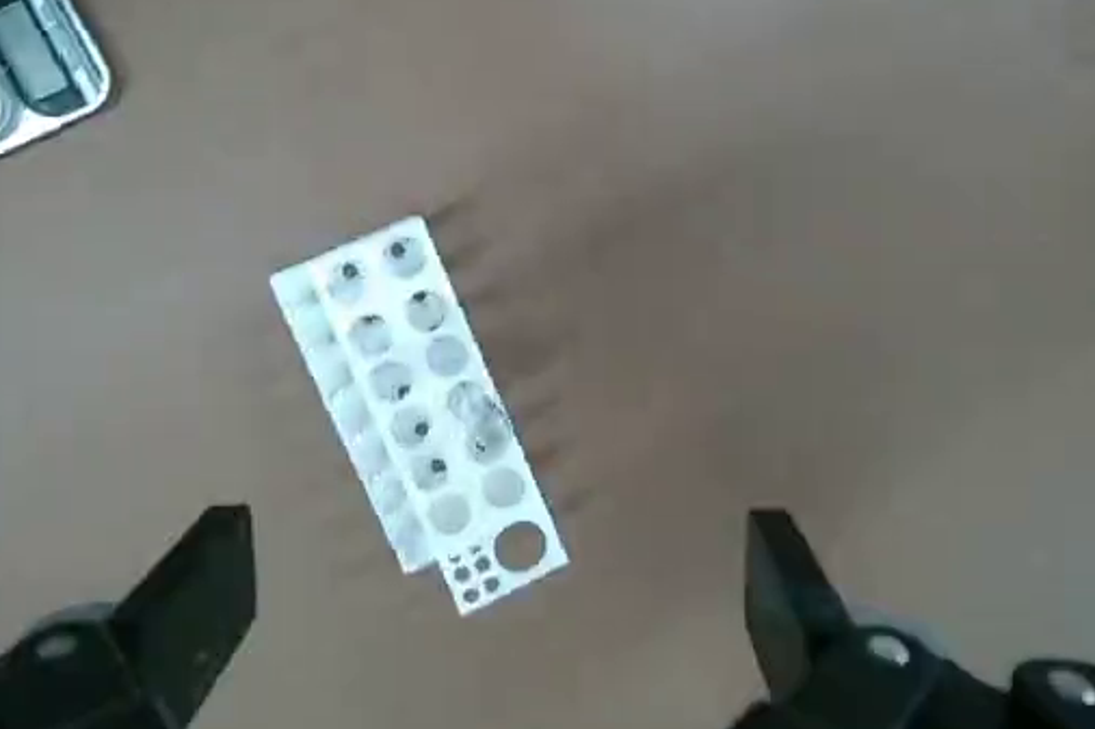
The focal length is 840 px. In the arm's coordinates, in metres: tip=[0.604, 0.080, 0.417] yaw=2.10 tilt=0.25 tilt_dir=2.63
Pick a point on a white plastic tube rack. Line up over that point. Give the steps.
White plastic tube rack: pixel (418, 416)
Spot straight below the gripper: (421, 339)
Offset right in the image ≈ -0.002 m
Offset up in the image ≈ -0.044 m
Image right, in the arm's axes = (cos(yaw), sin(yaw)) = (cos(2.10), sin(2.10)) = (-0.505, 0.863)
Image up, in the arm's axes = (-sin(yaw), cos(yaw)) = (-0.863, -0.505)
Move = offset right × image right + offset up × image up = -0.002 × (-0.505, 0.863) + (-0.044) × (-0.863, -0.505) = (0.039, 0.020) m
Target = tip + move = (0.604, 0.080) + (0.039, 0.020) = (0.643, 0.100) m
Length of the move = √(0.039² + 0.020²) = 0.044 m
Lined up before moving (within 0.02 m)? 0.044 ≥ 0.02, so no
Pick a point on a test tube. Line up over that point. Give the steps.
Test tube: pixel (477, 416)
Spot straight below the gripper: (421, 339)
Offset right in the image ≈ 0.031 m
Offset up in the image ≈ -0.045 m
Image right, in the arm's axes = (cos(yaw), sin(yaw)) = (cos(2.10), sin(2.10)) = (-0.505, 0.863)
Image up, in the arm's axes = (-sin(yaw), cos(yaw)) = (-0.863, -0.505)
Move = offset right × image right + offset up × image up = 0.031 × (-0.505, 0.863) + (-0.045) × (-0.863, -0.505) = (0.023, 0.049) m
Target = tip + move = (0.604, 0.080) + (0.023, 0.049) = (0.627, 0.129) m
Length of the move = √(0.023² + 0.049²) = 0.054 m
Lined up before moving (within 0.02 m)? 0.054 ≥ 0.02, so no
